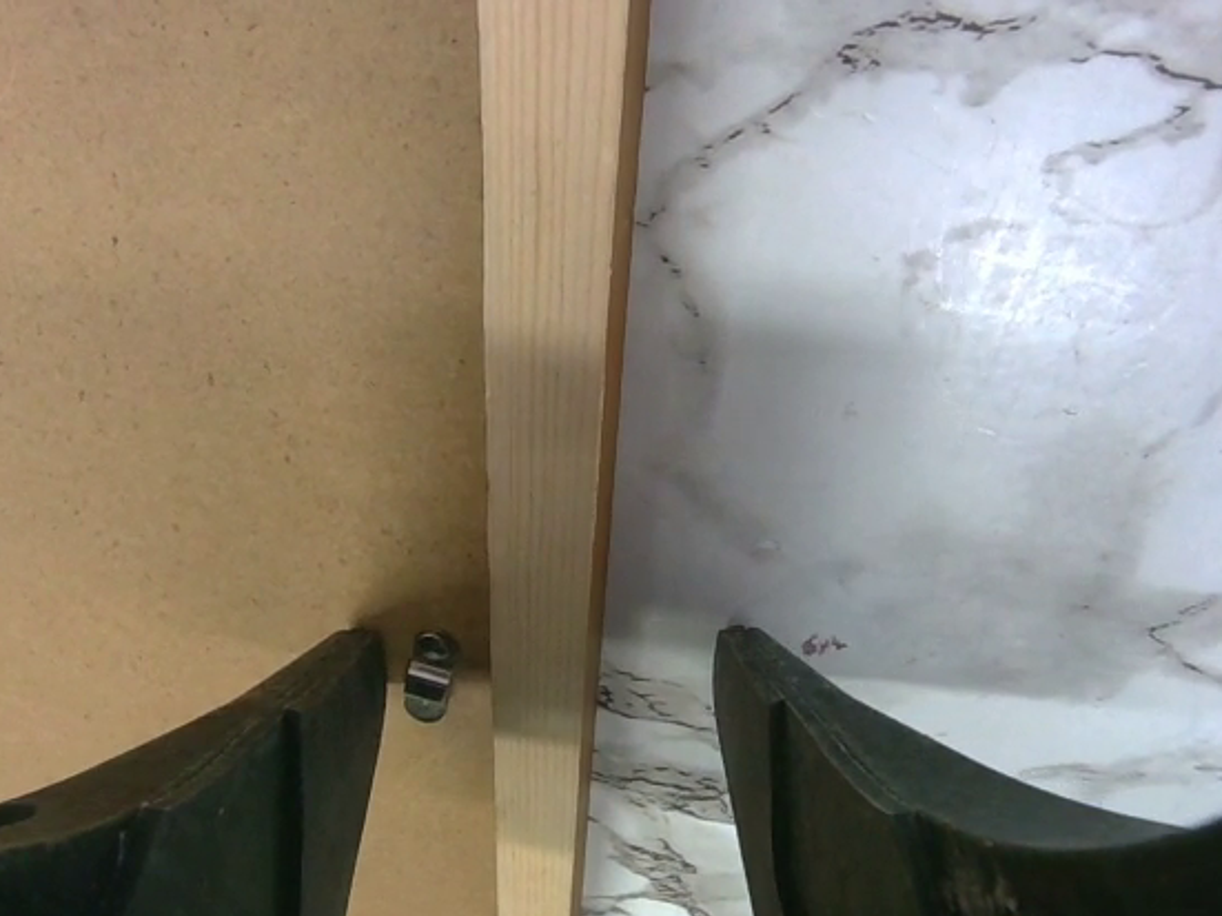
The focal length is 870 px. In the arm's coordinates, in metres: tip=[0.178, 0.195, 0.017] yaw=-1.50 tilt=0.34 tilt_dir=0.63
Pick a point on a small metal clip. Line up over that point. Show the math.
Small metal clip: pixel (429, 686)
Spot straight below the gripper: (549, 652)
Error right in the picture ≈ -0.020 m
Error up in the picture ≈ -0.005 m
Picture right, in the arm's axes = (cos(yaw), sin(yaw)) = (cos(-1.50), sin(-1.50)) = (0.071, -0.997)
Picture up, in the arm's axes = (-sin(yaw), cos(yaw)) = (0.997, 0.071)
Move = error right × picture right + error up × picture up = -0.020 × (0.071, -0.997) + (-0.005) × (0.997, 0.071) = (-0.006, 0.020) m
New position = tip + move = (0.178, 0.195) + (-0.006, 0.020) = (0.172, 0.215) m
Length of the move = √((-0.006)² + 0.020²) = 0.021 m
Lined up already (within 0.02 m)? 0.021 ≥ 0.02, so no
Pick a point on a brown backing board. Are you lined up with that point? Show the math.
Brown backing board: pixel (176, 393)
Spot straight below the gripper: (549, 652)
Error right in the picture ≈ -0.055 m
Error up in the picture ≈ 0.046 m
Picture right, in the arm's axes = (cos(yaw), sin(yaw)) = (cos(-1.50), sin(-1.50)) = (0.071, -0.997)
Picture up, in the arm's axes = (-sin(yaw), cos(yaw)) = (0.997, 0.071)
Move = error right × picture right + error up × picture up = -0.055 × (0.071, -0.997) + 0.046 × (0.997, 0.071) = (0.042, 0.058) m
New position = tip + move = (0.178, 0.195) + (0.042, 0.058) = (0.220, 0.253) m
Length of the move = √(0.042² + 0.058²) = 0.072 m
Lined up (within 0.02 m)? 0.072 ≥ 0.02, so no
